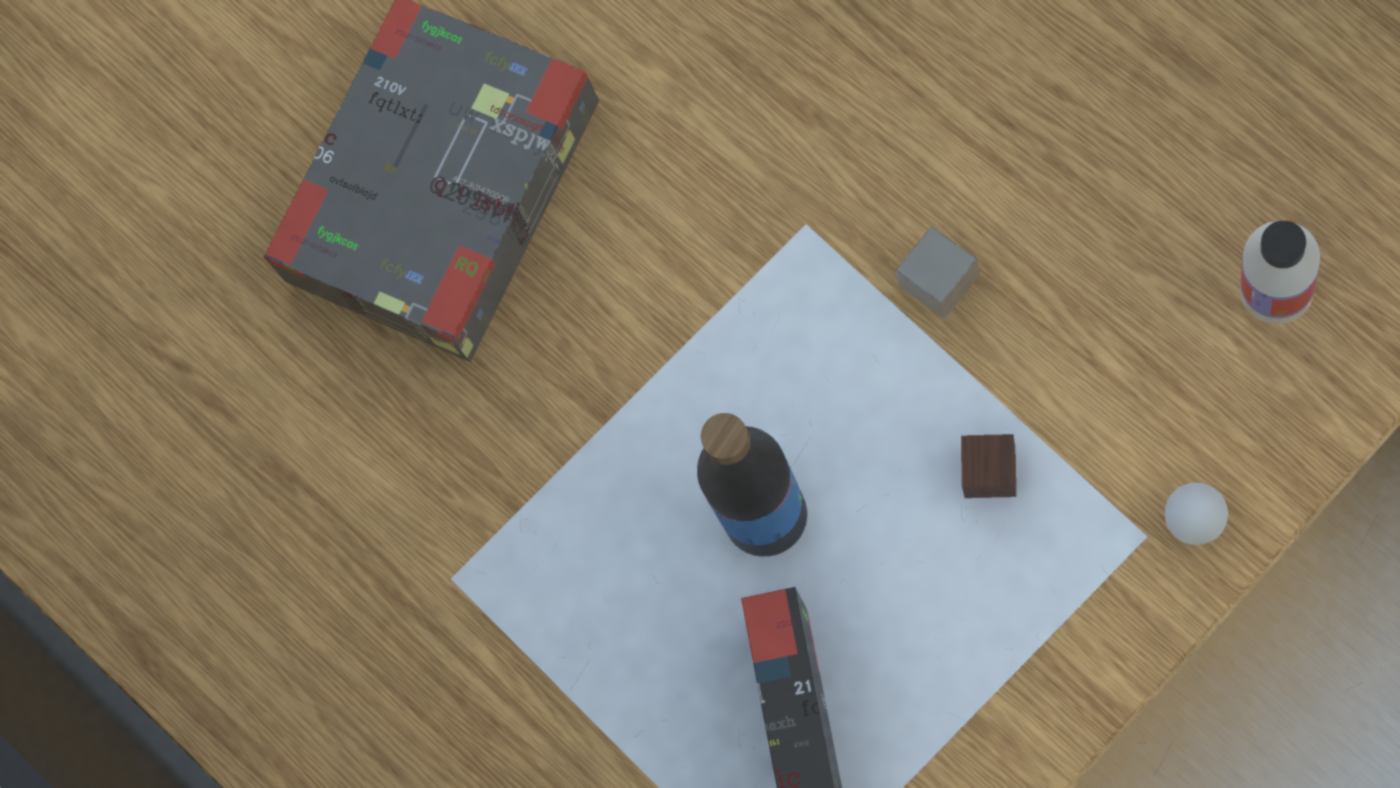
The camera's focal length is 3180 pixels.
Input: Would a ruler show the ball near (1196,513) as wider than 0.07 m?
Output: No
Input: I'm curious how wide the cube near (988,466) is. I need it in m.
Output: 0.04 m
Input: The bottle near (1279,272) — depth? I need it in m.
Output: 2.14 m
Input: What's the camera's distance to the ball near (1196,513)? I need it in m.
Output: 2.16 m
